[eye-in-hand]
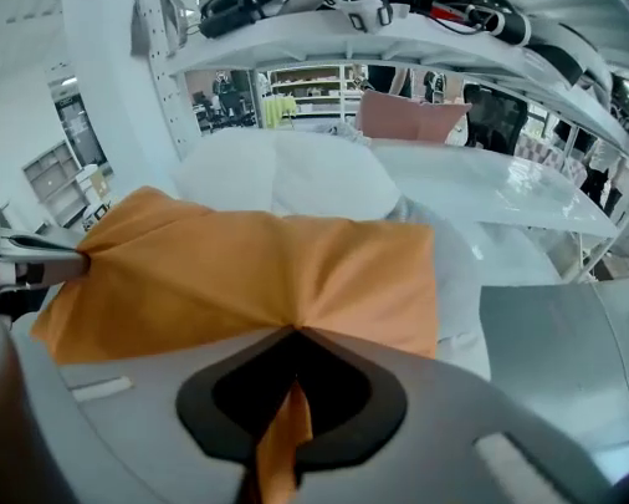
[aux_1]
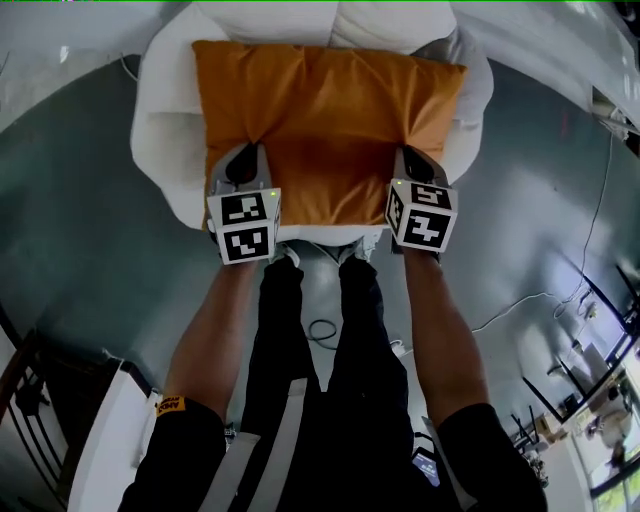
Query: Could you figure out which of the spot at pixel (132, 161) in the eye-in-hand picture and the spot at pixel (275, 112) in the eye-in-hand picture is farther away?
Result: The spot at pixel (275, 112) in the eye-in-hand picture
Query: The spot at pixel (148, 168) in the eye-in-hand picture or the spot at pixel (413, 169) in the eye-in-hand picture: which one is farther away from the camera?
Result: The spot at pixel (413, 169) in the eye-in-hand picture
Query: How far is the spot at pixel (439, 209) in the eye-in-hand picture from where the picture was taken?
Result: 45.8 cm
